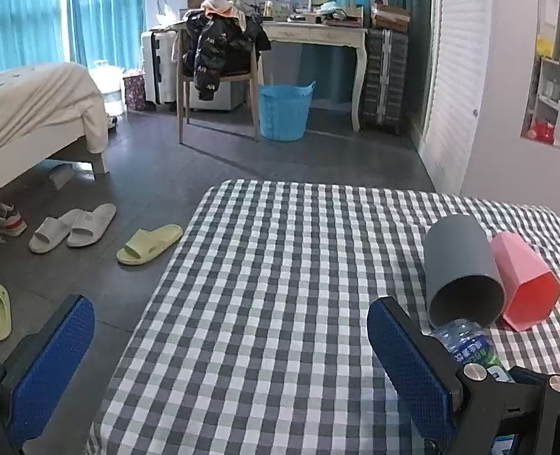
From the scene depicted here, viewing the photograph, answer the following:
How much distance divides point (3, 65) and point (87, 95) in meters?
1.837

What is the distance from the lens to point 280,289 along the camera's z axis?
0.311 meters

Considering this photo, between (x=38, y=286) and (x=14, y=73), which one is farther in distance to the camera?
(x=14, y=73)

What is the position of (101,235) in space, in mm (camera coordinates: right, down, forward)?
(-647, 37, 1147)

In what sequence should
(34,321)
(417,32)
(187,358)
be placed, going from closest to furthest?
1. (187,358)
2. (34,321)
3. (417,32)

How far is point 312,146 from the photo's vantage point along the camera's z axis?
2.022 meters

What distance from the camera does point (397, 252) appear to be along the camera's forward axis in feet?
1.202

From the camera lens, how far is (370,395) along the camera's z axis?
225mm

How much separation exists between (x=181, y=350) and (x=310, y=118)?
7.757ft

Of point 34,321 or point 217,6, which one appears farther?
point 217,6

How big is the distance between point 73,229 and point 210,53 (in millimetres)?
1036

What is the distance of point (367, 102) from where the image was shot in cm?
222.4

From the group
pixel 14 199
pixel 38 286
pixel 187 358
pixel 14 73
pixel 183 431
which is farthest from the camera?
pixel 14 199

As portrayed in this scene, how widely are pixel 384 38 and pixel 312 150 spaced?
913mm

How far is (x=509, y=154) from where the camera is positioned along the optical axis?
3.589 ft

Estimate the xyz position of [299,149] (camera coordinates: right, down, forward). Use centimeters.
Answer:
(11.6, -45.0, 197.8)

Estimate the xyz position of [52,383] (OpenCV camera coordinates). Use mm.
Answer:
(-57, 42, 70)

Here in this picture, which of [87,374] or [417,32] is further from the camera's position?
[417,32]

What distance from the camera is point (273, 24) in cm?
199.8

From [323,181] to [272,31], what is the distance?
114.9cm

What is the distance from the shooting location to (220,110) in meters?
2.490

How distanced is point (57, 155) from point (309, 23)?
1.740 meters

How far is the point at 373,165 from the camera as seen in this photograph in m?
1.860
